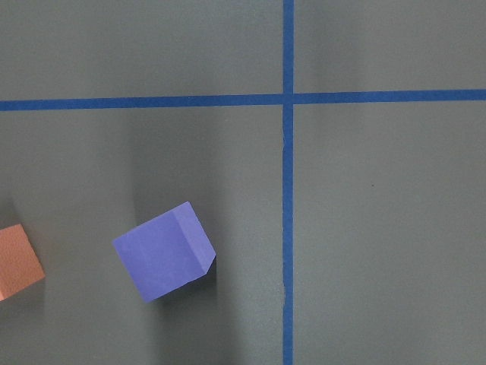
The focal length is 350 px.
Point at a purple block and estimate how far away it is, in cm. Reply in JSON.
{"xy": [165, 252], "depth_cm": 29.4}
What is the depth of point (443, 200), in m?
0.341
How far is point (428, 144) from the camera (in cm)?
33.6
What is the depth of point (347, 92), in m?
0.336
